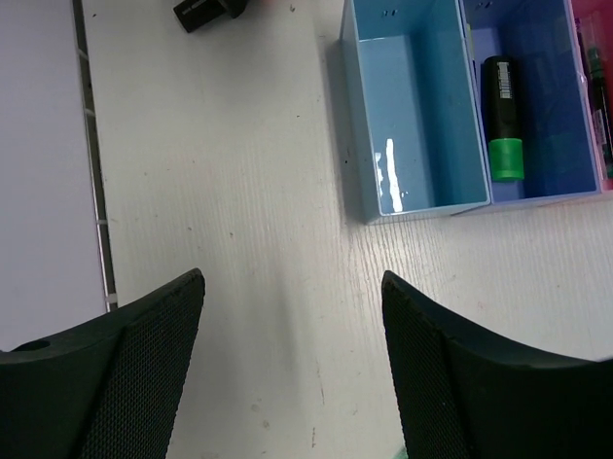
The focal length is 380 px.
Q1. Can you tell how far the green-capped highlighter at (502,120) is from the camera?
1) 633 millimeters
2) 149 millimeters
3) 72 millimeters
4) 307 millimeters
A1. 4

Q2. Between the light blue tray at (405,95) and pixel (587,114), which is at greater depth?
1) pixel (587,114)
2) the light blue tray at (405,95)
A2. 2

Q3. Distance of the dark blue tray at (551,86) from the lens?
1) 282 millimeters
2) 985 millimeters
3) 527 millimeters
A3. 1

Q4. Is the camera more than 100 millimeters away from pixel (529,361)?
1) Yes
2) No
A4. 2

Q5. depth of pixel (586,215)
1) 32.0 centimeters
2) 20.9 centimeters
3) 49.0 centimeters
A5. 1

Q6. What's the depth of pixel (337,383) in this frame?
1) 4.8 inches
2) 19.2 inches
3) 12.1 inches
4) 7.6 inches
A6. 3

